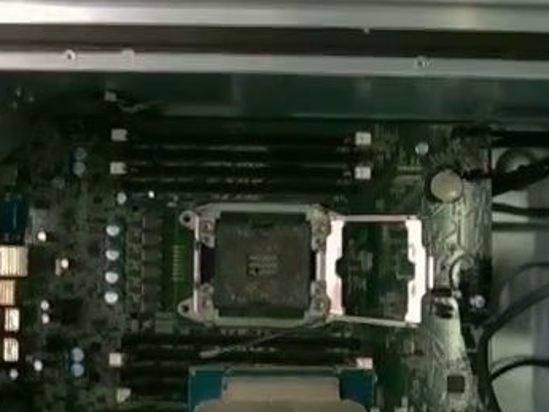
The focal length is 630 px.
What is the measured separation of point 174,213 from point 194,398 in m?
0.246

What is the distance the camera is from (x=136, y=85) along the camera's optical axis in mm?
322

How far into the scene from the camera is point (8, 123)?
0.326 metres

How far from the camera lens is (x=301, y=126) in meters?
0.397

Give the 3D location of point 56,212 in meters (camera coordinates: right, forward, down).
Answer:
(-0.137, 0.389, 0.004)

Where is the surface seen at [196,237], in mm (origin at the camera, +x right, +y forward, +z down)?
(-48, 389, 20)

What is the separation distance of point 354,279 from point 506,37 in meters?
0.187

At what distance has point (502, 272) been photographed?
412mm

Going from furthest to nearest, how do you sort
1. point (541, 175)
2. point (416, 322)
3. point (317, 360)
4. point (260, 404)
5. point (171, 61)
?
1. point (541, 175)
2. point (317, 360)
3. point (416, 322)
4. point (171, 61)
5. point (260, 404)

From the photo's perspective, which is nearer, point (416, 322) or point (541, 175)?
point (416, 322)

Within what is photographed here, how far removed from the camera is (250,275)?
391 millimetres

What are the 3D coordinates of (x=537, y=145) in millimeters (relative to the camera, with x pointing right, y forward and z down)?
(171, 419, -39)

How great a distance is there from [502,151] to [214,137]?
7.44 inches

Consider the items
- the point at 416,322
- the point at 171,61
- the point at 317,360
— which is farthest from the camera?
the point at 317,360

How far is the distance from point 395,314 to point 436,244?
0.166 ft

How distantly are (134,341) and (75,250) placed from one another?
0.067 m

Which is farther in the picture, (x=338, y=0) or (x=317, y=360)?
(x=338, y=0)

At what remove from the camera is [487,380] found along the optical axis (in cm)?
38.9

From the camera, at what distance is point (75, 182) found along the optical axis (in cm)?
39.0

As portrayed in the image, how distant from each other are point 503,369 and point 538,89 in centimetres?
19.0

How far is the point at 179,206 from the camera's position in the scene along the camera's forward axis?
0.392m

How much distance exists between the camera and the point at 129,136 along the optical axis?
15.11 inches

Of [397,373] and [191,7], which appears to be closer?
[397,373]
